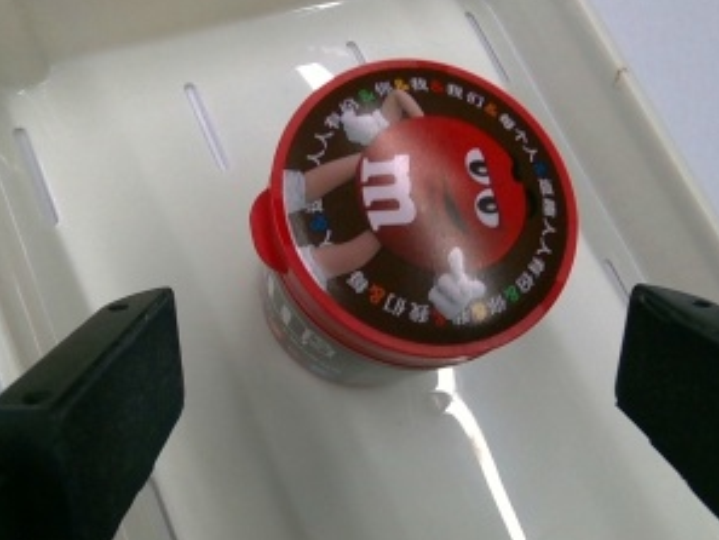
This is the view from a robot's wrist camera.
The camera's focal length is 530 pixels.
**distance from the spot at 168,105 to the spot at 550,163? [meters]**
0.132

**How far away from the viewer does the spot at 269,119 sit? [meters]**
0.190

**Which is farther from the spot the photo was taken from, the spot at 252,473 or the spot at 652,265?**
spot at 652,265

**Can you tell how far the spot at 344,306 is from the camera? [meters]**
0.098

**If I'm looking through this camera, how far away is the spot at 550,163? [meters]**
0.115

